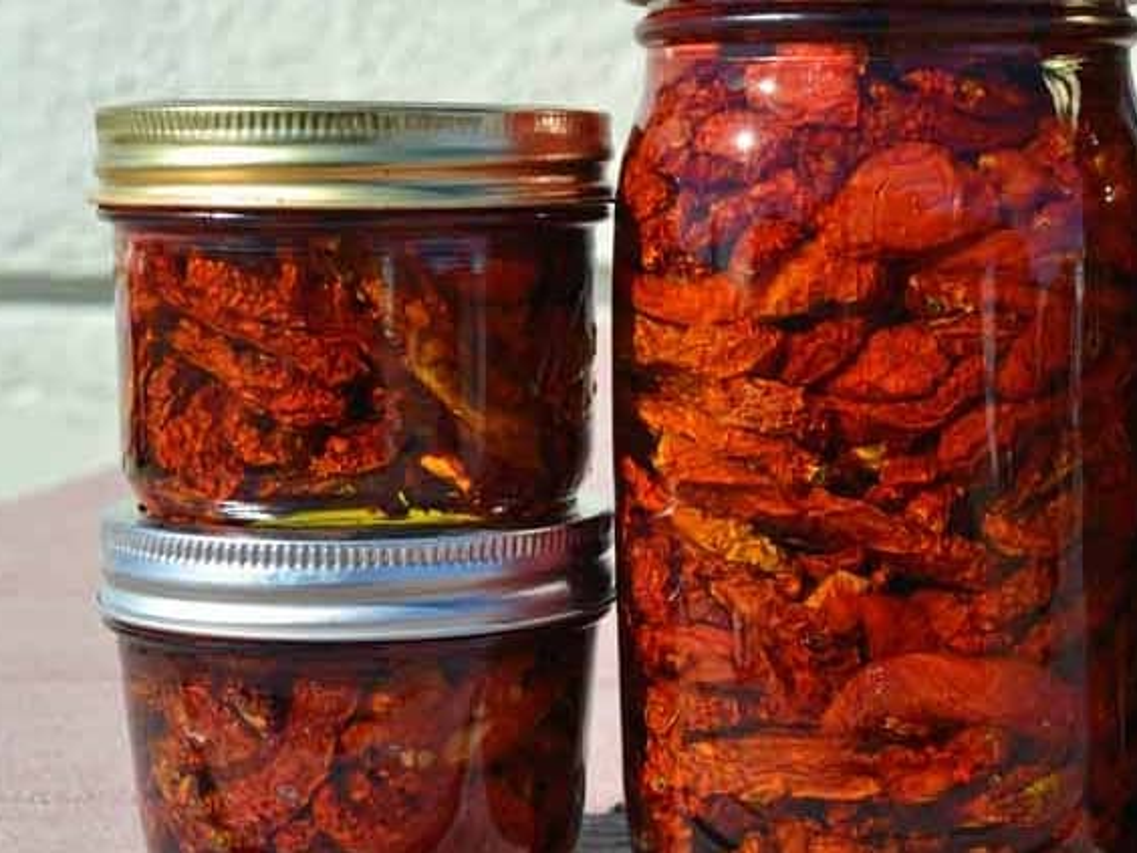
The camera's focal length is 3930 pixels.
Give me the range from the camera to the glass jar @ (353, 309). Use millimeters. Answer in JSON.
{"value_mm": 544}
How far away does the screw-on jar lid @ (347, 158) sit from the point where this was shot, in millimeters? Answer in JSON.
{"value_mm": 542}
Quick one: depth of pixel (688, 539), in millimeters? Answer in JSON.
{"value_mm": 545}
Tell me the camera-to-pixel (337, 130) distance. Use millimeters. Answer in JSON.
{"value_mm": 543}
